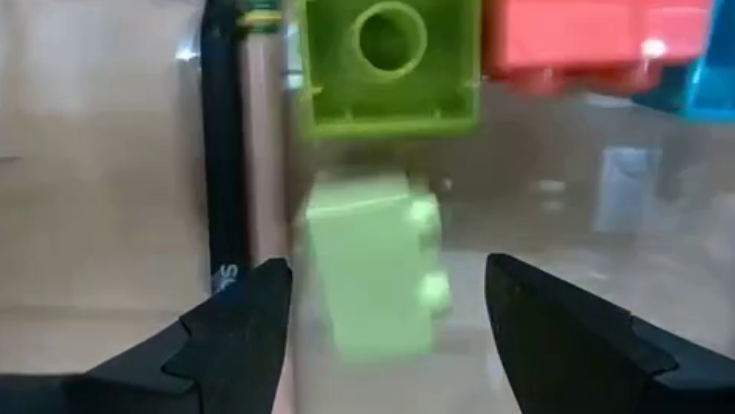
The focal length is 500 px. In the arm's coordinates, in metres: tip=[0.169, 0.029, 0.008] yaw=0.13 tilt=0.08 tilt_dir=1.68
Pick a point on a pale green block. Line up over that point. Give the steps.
Pale green block: pixel (374, 280)
Going straight down, the gripper lands at: (392, 278)
Offset right in the picture ~ -0.005 m
Offset up in the picture ~ 0.002 m
Picture right, in the arm's axes = (cos(yaw), sin(yaw)) = (cos(0.13), sin(0.13)) = (0.992, 0.130)
Picture up, in the arm's axes = (-sin(yaw), cos(yaw)) = (-0.130, 0.992)
Move = offset right * picture right + offset up * picture up = -0.005 * (0.992, 0.130) + 0.002 * (-0.130, 0.992) = (-0.005, 0.001) m
Target = tip + move = (0.169, 0.029) + (-0.005, 0.001) = (0.164, 0.030) m
Distance to move = sqrt((-0.005)**2 + 0.001**2) = 0.005 m
Lined up to begin with (within 0.02 m)? 0.005 < 0.02, so yes
